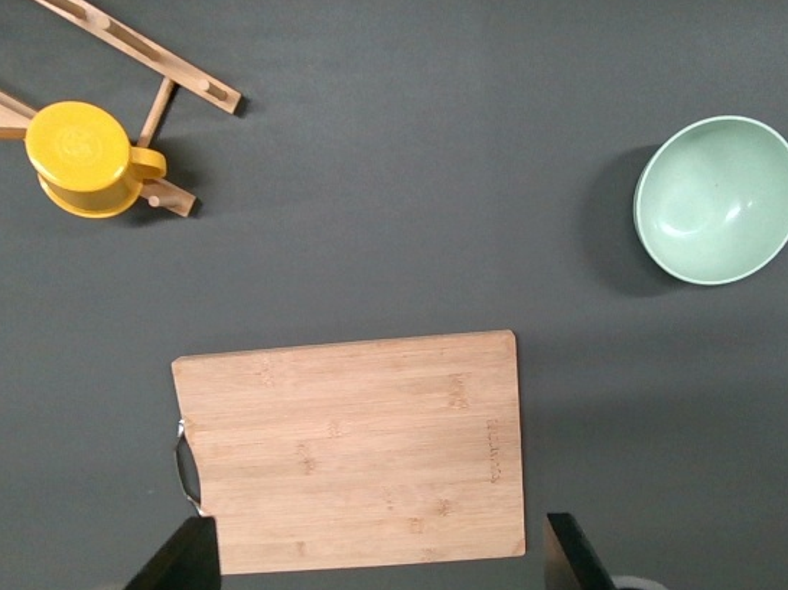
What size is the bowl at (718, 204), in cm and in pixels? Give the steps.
Physical size ≈ 13.1 cm
Edges: (663, 144), (774, 254)
Apparent size = √((774 - 663)² + (254 - 144)²) = 156 px
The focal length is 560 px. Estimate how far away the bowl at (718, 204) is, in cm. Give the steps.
Depth = focal length × physical size / apparent size = 560 × 13.1 / 156 = 47.0 cm
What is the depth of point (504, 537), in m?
0.575
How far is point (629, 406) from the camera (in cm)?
55.2
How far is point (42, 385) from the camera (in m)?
0.558
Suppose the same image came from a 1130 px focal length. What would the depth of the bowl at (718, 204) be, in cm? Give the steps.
Depth = focal length × physical size / apparent size = 1130 × 13.1 / 156 = 94.9 cm
